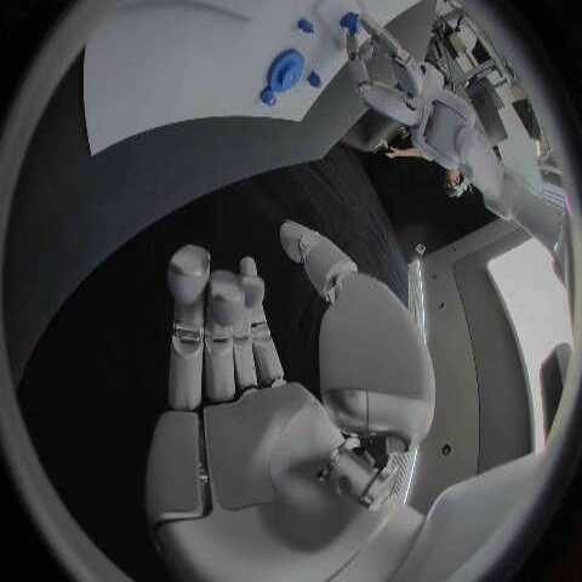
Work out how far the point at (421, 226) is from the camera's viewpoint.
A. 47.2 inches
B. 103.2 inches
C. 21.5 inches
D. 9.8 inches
B. 103.2 inches
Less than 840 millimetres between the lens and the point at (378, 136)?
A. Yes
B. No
B. No
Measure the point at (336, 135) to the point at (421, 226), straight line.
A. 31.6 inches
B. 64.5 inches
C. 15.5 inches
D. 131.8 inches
D. 131.8 inches
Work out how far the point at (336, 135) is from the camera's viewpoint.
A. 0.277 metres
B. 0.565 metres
B. 0.565 metres
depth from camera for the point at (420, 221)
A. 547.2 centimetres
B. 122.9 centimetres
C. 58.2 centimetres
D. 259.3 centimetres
D. 259.3 centimetres
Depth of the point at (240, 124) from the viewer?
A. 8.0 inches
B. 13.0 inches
A. 8.0 inches
